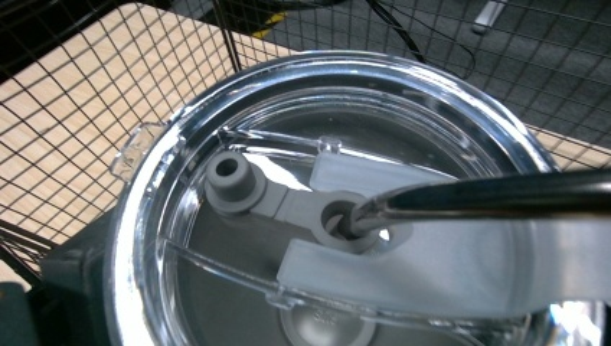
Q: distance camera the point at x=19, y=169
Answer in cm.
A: 29.6 centimetres
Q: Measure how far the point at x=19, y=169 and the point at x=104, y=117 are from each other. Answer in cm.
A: 8.9 centimetres
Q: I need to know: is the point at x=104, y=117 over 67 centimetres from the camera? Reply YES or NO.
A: NO
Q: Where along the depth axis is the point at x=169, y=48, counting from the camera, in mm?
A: 388 millimetres
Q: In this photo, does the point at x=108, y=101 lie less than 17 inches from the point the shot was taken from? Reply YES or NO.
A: YES
